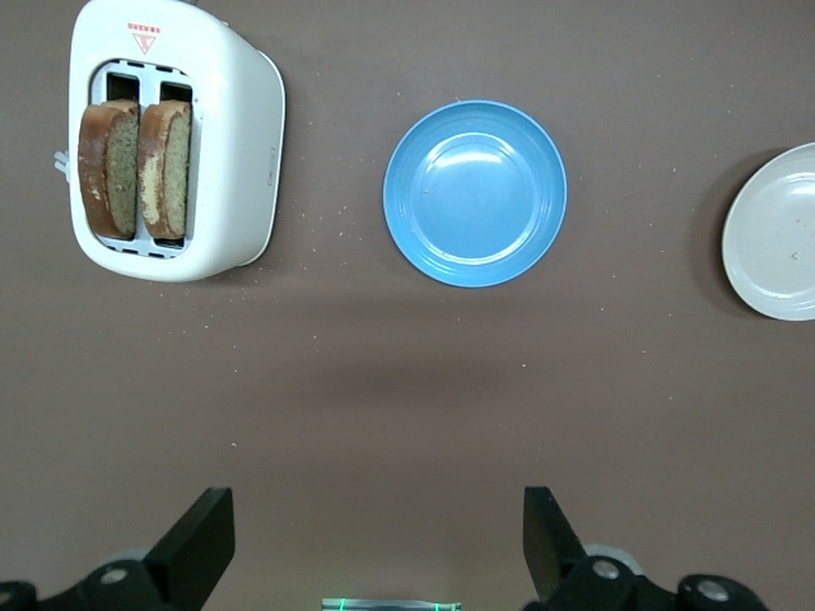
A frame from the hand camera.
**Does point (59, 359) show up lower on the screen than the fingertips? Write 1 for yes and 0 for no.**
0.

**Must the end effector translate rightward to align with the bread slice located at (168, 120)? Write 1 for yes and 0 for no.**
0

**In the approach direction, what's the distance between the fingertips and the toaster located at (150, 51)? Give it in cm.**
It's 23.1 cm.

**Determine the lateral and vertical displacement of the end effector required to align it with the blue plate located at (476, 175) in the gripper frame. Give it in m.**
The alignment correction needed for the blue plate located at (476, 175) in gripper coordinates is 0.081 m to the right and 0.178 m up.

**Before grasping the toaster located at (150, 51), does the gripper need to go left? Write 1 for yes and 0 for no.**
1

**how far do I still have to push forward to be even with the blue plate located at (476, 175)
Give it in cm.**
Roughly 39.7 cm ahead of the tips.

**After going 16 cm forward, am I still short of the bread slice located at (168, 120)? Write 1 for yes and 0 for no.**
1

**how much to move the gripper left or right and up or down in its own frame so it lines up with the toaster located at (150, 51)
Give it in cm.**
Aligning the claw with the toaster located at (150, 51) in the gripper's own frame takes 19.0 cm to the left and 24.1 cm up.

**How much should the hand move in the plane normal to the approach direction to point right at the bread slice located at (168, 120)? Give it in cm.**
Go 16.6 cm to the left and 18.3 cm up.

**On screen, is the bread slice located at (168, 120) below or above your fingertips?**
The bread slice located at (168, 120) appears above the fingertips in the camera image.

